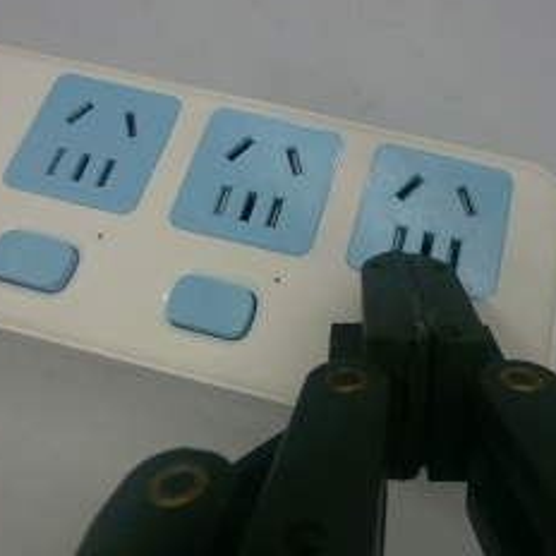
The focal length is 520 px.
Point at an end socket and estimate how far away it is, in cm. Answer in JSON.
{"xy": [432, 216], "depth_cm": 12.1}
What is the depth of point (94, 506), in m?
0.12
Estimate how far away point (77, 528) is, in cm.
12.3
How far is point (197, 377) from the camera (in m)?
0.11
